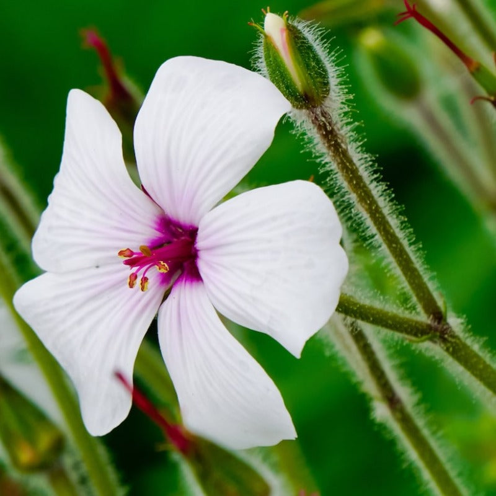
> Need depth of the white flower seen at (181,252) from the camera.
Approx. 12.8 cm.
> From this vantage point, how far off is the white petal seen at (91,196)?
Approx. 13.0 cm.
> What's the camera's distance to the green stem seen at (374,211)?
Approx. 12.0 cm.
